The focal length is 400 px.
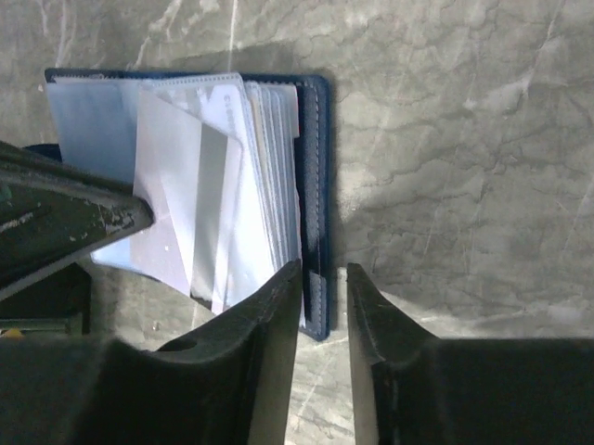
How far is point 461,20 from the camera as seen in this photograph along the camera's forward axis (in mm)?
101

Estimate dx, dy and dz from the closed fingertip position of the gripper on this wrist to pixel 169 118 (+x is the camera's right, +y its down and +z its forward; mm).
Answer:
(-57, -57, 8)

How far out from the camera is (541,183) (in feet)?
0.341

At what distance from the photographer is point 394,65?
11.6 centimetres

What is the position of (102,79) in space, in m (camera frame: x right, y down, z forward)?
(-0.086, -0.064, 0.188)

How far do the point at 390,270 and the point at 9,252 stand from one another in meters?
0.149

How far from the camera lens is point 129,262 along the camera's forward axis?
0.216 m

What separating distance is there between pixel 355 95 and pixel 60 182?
0.120m

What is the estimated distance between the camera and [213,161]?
0.149 m

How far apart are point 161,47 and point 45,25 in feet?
0.263

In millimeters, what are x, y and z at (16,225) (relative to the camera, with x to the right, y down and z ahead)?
(-108, 1, 167)

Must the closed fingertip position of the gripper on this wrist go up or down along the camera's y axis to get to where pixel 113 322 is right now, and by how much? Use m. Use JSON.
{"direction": "down", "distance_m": 0.049}

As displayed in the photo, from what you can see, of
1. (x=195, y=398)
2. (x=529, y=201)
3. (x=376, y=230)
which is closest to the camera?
(x=195, y=398)

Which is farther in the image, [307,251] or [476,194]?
[307,251]

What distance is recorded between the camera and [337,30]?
0.400 ft

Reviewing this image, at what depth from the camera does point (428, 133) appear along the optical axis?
0.117 m

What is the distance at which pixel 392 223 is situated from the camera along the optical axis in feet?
0.444

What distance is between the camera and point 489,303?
0.410ft

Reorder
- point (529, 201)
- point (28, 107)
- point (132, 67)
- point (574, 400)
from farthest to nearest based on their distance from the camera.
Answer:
point (28, 107) > point (132, 67) > point (529, 201) > point (574, 400)

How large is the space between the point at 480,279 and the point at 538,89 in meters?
0.059

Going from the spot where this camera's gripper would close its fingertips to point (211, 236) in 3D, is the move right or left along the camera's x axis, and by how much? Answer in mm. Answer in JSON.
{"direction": "left", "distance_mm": 44}

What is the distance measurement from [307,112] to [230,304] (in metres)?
0.090

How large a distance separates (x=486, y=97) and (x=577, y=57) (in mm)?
22

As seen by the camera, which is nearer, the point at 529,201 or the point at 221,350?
the point at 221,350

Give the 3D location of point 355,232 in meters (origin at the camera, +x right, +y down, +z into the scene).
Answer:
(0.022, 0.004, 0.145)

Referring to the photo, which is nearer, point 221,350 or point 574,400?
point 574,400

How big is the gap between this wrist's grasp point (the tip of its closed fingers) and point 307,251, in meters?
0.009
